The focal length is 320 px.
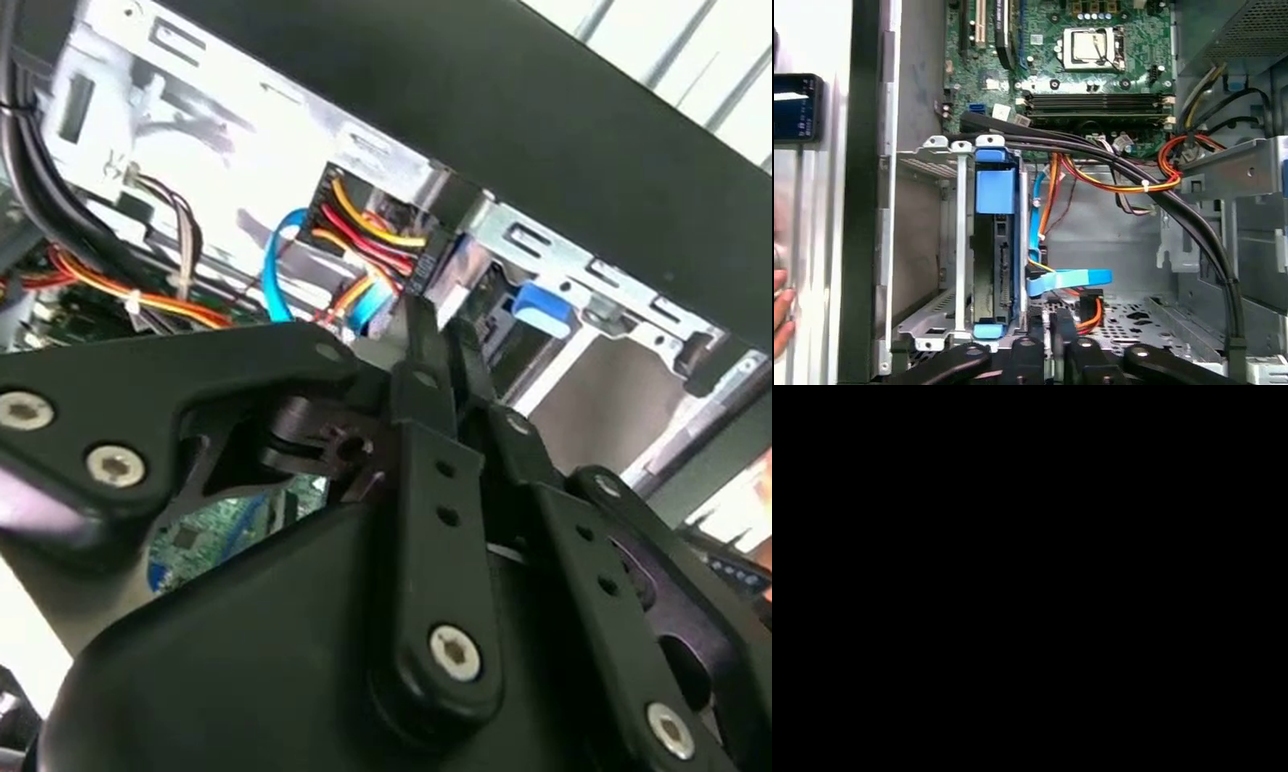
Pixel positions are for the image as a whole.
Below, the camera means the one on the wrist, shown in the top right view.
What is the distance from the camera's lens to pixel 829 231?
357mm

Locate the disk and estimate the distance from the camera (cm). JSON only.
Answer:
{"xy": [995, 240], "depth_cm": 19.6}

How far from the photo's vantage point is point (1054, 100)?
1.087 feet

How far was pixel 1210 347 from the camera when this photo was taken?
0.647ft

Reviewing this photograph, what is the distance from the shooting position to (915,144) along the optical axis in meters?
0.277

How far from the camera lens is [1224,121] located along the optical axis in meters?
0.337

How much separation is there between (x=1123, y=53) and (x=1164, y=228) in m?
0.189

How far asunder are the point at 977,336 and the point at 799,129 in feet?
1.064

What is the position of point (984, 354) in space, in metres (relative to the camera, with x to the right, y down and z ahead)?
(-0.015, 0.052, 0.104)

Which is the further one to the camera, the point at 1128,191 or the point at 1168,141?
the point at 1168,141

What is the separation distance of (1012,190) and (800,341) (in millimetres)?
335

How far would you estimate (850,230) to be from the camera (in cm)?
17.9

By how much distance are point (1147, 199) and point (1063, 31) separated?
0.204 metres

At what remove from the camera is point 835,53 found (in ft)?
1.213

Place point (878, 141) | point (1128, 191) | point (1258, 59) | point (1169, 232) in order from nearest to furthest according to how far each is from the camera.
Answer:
1. point (878, 141)
2. point (1128, 191)
3. point (1169, 232)
4. point (1258, 59)

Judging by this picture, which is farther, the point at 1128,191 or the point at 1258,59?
the point at 1258,59

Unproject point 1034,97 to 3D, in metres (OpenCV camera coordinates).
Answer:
(0.003, -0.104, 0.332)

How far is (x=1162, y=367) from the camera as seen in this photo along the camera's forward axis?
0.095 metres
